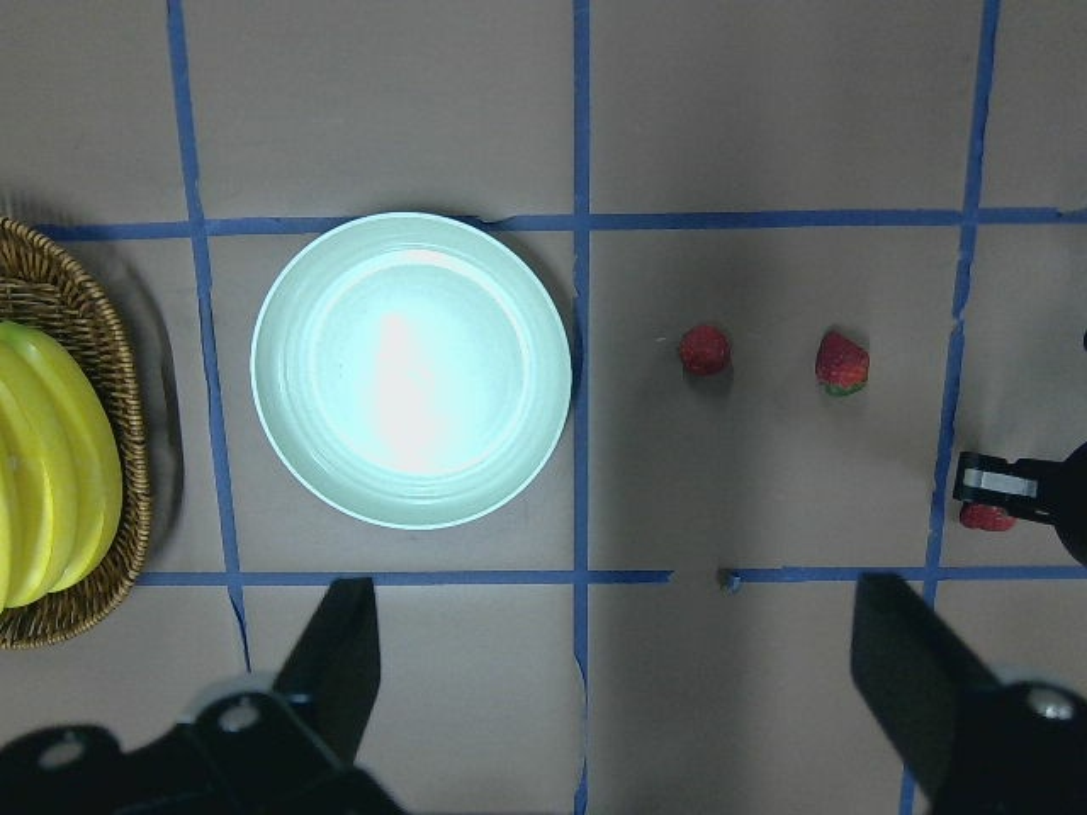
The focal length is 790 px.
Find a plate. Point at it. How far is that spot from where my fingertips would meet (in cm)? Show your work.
Where the fingertips would meet: at (614, 597), depth ≈ 15.9 cm
Plate: at (411, 372), depth ≈ 50.1 cm
Ahead = object depth - fingertip depth = 50.1 - 15.9 = 34.2 cm
Right of the fingertips ≈ -10.3 cm
Down from the fingertips ≈ -5.9 cm
Distance = √(ahead² + right² + down²) = √(34.2² + (-10.3)² + (-5.9)²) = 36.2 cm
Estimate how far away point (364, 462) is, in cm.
51.4
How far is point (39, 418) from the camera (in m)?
0.439
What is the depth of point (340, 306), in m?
0.491
